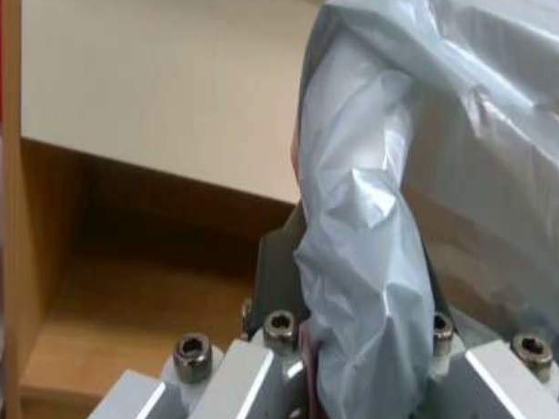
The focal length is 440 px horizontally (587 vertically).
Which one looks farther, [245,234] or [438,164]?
[245,234]

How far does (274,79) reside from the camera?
1.174 feet

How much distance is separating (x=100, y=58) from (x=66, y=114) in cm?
4.5

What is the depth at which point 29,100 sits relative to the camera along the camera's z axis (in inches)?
13.32

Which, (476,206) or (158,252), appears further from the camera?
(158,252)

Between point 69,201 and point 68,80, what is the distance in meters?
0.23

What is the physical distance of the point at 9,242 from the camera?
378 mm

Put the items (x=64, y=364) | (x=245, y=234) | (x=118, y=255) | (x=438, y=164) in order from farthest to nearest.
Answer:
(x=245, y=234), (x=118, y=255), (x=64, y=364), (x=438, y=164)

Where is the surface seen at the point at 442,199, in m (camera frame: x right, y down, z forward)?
(0.049, -0.002, 0.130)

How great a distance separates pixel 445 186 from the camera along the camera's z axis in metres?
0.13

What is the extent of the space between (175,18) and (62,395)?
30.7 centimetres

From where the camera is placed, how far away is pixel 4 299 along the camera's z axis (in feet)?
1.28

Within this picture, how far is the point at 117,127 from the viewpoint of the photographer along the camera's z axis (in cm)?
35.6

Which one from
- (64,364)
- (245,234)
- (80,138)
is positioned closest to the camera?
(80,138)

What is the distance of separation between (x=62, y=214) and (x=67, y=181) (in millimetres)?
30

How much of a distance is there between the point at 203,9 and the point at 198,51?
24 mm

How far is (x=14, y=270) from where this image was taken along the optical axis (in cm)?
38.7

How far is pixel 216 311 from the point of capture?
23.25 inches

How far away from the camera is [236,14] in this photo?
0.34 metres

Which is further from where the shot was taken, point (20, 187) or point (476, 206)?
point (20, 187)

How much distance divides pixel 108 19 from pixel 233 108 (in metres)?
0.10

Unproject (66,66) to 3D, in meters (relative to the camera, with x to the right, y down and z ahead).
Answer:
(-0.160, -0.081, 0.333)

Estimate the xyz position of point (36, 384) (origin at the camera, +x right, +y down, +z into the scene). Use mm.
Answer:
(-241, 130, 438)
